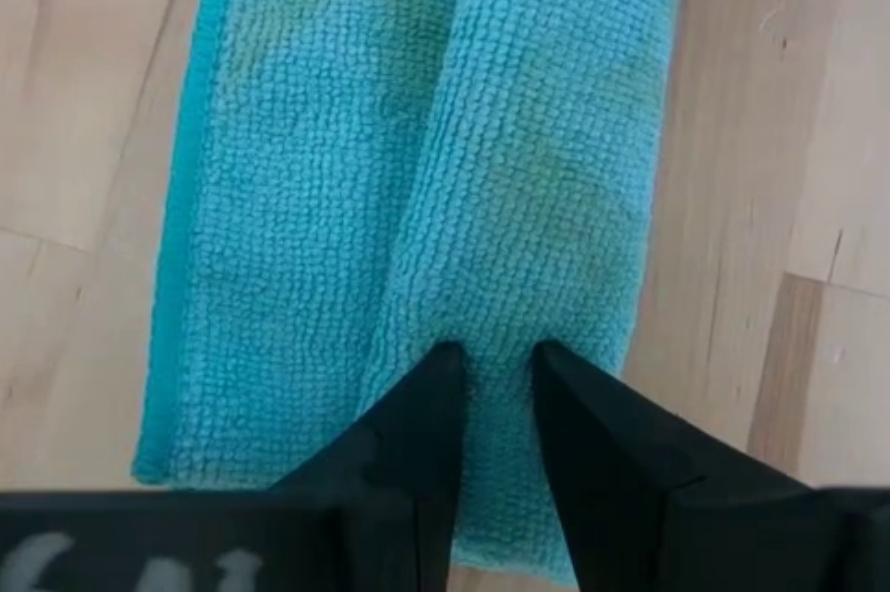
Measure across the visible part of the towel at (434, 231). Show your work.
Real size ≈ 8.0 cm
Endpoints: (169, 196), (643, 259)
Size in the image = sqrt((643 - 169)^2 + (259 - 196)^2) = 478 px
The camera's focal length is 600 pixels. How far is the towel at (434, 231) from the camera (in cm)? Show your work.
Depth = focal length * real size / size in the image = 600 * 8.0 / 478 = 10.0 cm
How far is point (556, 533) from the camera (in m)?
0.093
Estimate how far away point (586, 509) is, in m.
0.079
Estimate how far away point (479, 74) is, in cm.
9.4
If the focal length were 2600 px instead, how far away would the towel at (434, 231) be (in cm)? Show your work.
Depth = focal length * real size / size in the image = 2600 * 8.0 / 478 = 43.5 cm
